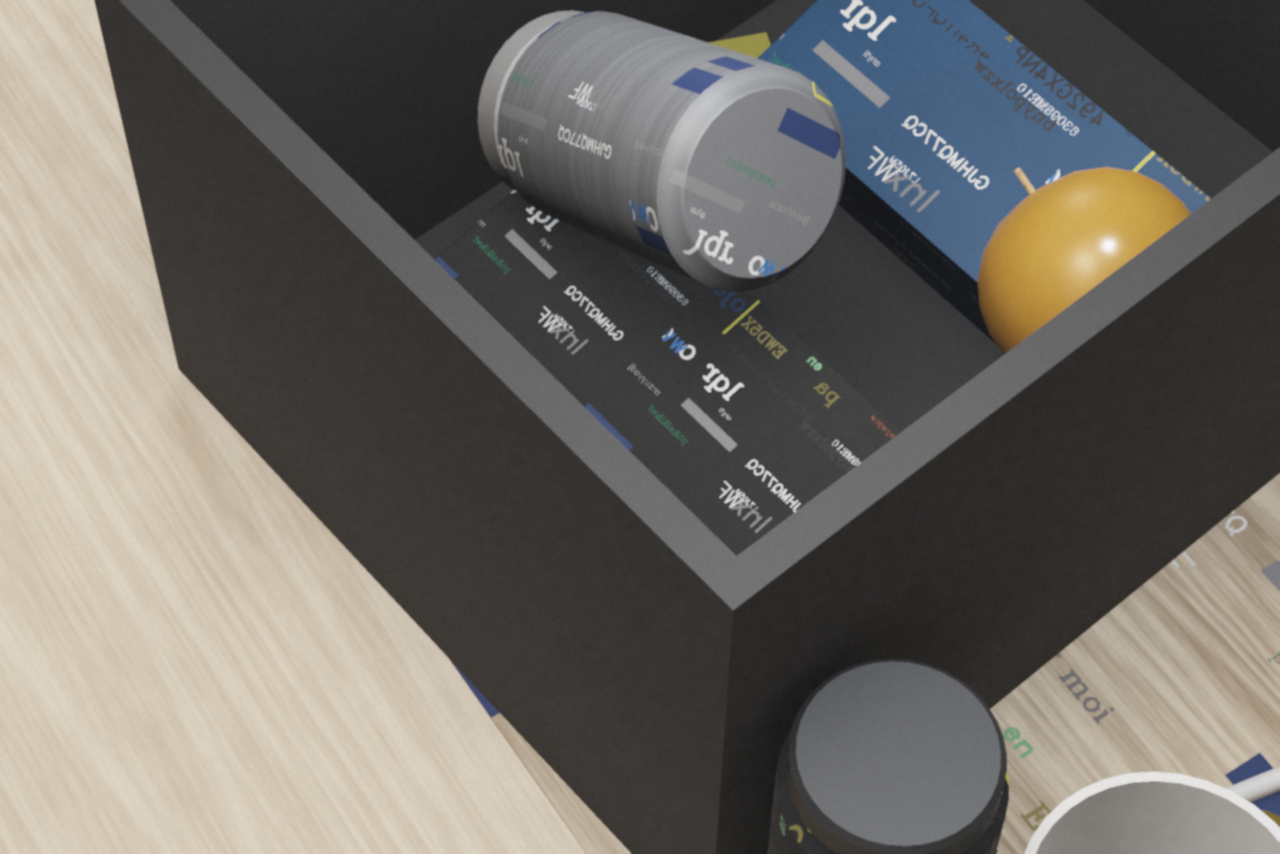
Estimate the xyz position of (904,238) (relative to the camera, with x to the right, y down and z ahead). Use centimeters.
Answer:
(9.8, -7.0, 104.3)

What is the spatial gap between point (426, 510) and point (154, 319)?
20.6 cm

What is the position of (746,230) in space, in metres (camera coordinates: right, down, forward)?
(0.033, -0.061, 0.879)

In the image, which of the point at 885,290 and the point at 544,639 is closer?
the point at 544,639

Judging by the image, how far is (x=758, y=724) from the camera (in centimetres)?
82.6

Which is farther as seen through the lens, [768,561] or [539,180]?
[539,180]

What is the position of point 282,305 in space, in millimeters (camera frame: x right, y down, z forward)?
(-115, -39, 912)

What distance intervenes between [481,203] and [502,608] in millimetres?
239

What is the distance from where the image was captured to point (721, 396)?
37.39 inches

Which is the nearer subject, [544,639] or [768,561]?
[768,561]

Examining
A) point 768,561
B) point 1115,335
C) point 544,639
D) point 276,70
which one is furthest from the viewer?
point 276,70

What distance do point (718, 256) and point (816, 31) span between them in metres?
0.198

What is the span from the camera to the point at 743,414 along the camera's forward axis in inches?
37.23

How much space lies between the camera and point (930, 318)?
42.13 inches

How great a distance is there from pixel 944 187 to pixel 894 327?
0.246ft

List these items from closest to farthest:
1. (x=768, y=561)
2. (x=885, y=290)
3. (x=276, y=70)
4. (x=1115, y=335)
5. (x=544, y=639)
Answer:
(x=768, y=561), (x=1115, y=335), (x=544, y=639), (x=276, y=70), (x=885, y=290)

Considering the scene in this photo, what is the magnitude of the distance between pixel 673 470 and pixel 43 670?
23.6 centimetres

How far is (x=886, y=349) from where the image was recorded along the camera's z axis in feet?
3.485

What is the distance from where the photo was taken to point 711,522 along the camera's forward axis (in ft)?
3.059

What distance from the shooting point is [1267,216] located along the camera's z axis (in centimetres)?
83.5

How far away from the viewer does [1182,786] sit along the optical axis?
852 millimetres

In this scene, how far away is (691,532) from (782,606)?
34 millimetres

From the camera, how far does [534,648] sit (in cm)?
90.7
